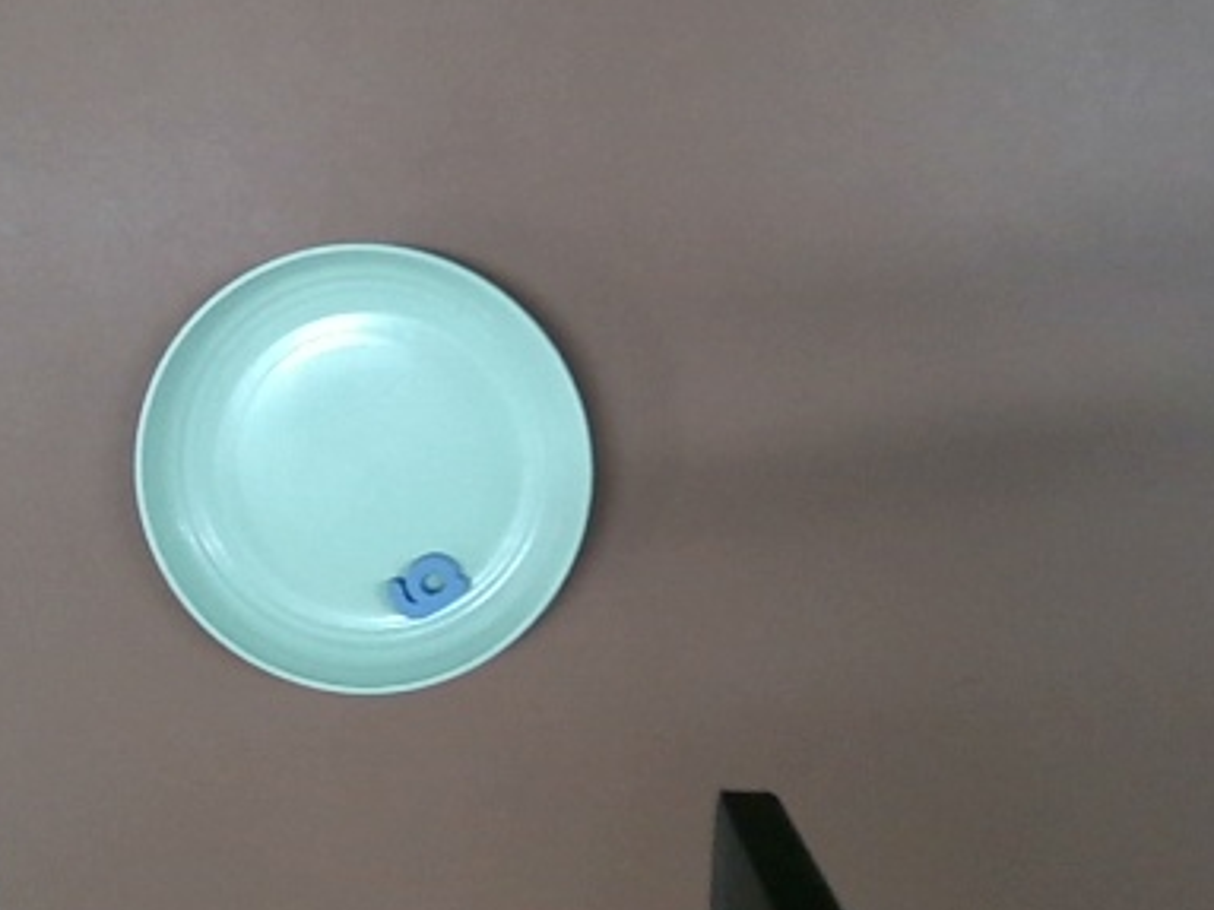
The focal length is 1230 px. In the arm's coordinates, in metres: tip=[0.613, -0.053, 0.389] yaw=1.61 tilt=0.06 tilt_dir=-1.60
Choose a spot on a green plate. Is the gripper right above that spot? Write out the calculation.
Green plate: pixel (362, 455)
Where the gripper would land: (459, 452)
Gap right in the image ≈ -0.044 m
Gap up in the image ≈ 0.000 m
Image right, in the arm's axes = (cos(yaw), sin(yaw)) = (cos(1.61), sin(1.61)) = (-0.039, 0.999)
Image up, in the arm's axes = (-sin(yaw), cos(yaw)) = (-0.999, -0.039)
Move = gap right × image right + gap up × image up = -0.044 × (-0.039, 0.999) + 0.000 × (-0.999, -0.039) = (0.002, -0.044) m
Goal = tip + move = (0.613, -0.053) + (0.002, -0.044) = (0.615, -0.097) m
Length of the move = √(0.002² + (-0.044)²) = 0.044 m
Lined up (within 0.02 m)? 0.044 ≥ 0.02, so no
